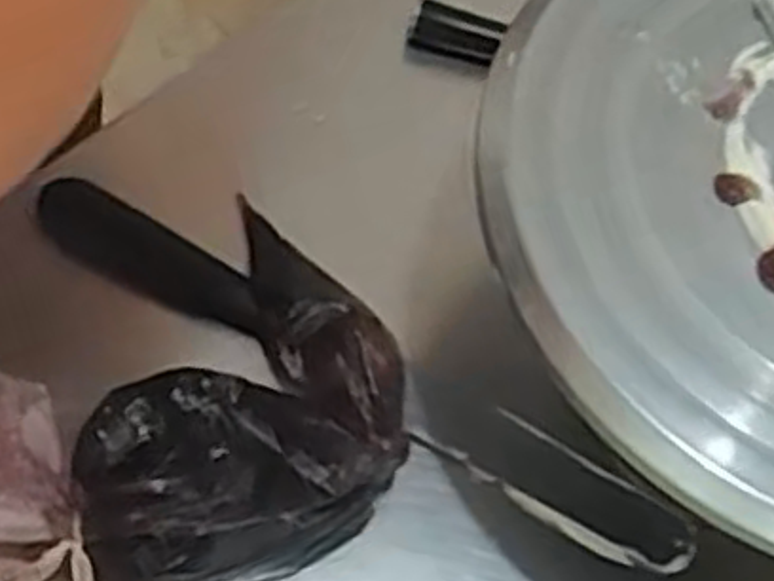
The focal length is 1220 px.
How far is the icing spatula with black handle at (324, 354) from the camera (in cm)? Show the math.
Endpoints: (53, 179), (694, 563)
True span ≈ 32.5 cm
Span in pixels = √((694 - 53)² + (563 - 179)²) = 747 px
Distance from the camera = focal length · true span / span in pixels = 1220 · 32.5 / 747 = 53.1 cm
